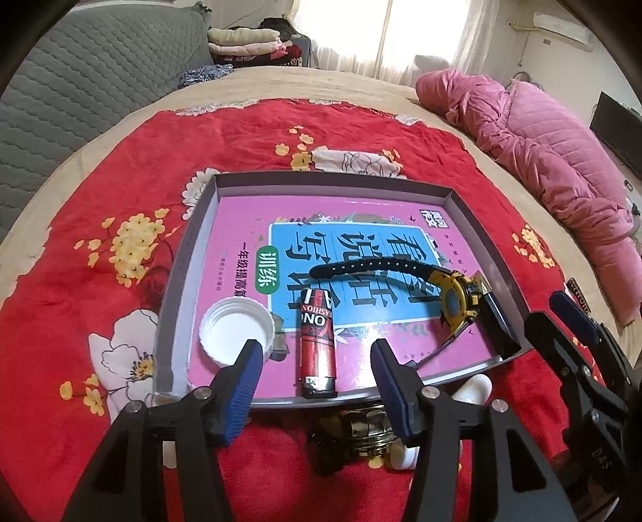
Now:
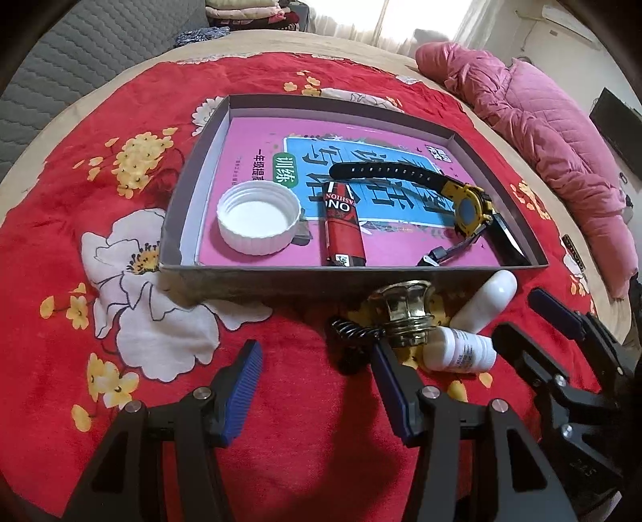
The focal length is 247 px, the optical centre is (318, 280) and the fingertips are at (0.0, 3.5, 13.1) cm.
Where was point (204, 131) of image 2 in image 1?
[191, 222]
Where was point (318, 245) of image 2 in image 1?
[294, 361]
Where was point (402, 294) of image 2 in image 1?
[362, 418]
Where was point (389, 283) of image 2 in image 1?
[352, 407]
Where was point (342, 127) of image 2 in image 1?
[331, 202]
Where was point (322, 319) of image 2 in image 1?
[297, 425]
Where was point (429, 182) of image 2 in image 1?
[416, 270]
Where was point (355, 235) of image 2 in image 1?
[327, 353]
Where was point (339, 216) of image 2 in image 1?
[313, 333]
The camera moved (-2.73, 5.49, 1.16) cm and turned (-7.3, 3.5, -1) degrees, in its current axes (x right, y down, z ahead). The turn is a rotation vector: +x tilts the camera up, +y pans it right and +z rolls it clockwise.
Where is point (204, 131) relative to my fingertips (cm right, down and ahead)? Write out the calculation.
Match in image 1: (191, 222)
Lens distortion: too large to triangulate
Estimated depth: about 15.7 cm
Right of the camera: about -9.2 cm
Down from the camera: about -12.0 cm
Offset = (right, down, depth) - fingertips = (-9.2, -12.0, 15.7) - (0.0, 3.5, 13.1) = (-9.2, -15.5, 2.6) cm
Between the fingers? no
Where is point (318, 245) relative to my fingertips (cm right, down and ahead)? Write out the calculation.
Match in image 1: (294, 361)
Lens distortion: small
Corrected for the turn = (294, 361) rotated by (7.3, -3.5, 1) degrees = (279, 327)
Disparity in y = 327 - 245 = 82 px
Pixels from centre = 327 - 280 = 47 px
Depth = (focal length * move down - pixels from centre * move ahead) / disparity = (247 * 5.49 - 47 * 1.16) / 82 = (1356.03 - 54.52) / 82 = 1301.51 / 82 = 15.9 cm
Right of the camera = (x - centre x) * depth / focal length = (318 - 318) * 15.9 / 247 = 0.0 cm
Down from the camera = (y - centre y) * depth / focal length = (245 - 280) * 15.9 / 247 = -2.3 cm
Offset = (right, down, depth) - fingertips = (0.0, -2.3, 15.9) - (0.0, 3.5, 13.1) = (0.0, -5.8, 2.8) cm
Between the fingers? no
